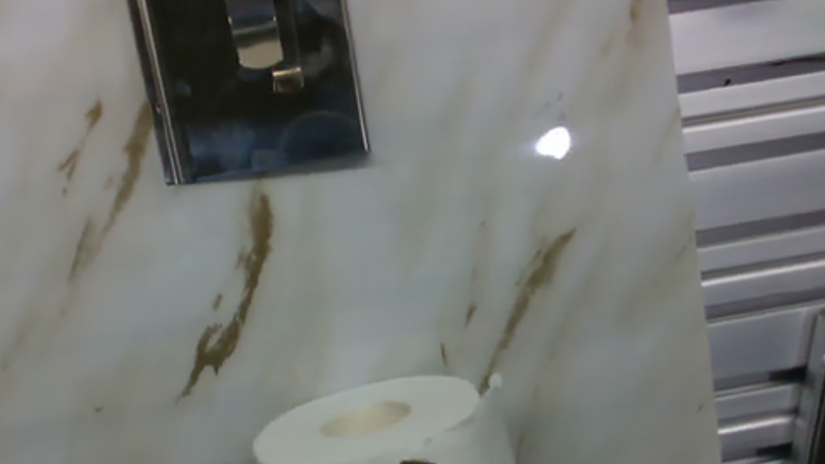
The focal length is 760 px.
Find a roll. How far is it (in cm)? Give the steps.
Pixel: (329, 447)
Edge pixels: (256, 454), (504, 426)
Apparent span = sqrt((504 - 256)^2 + (454 - 426)^2) = 250 px
Actual span: about 10.9 cm
Depth = focal length * actual span / apparent span = 760 * 10.9 / 250 = 33.1 cm
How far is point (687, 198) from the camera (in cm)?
39.3
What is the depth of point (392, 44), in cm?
37.6
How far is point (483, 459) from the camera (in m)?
0.313
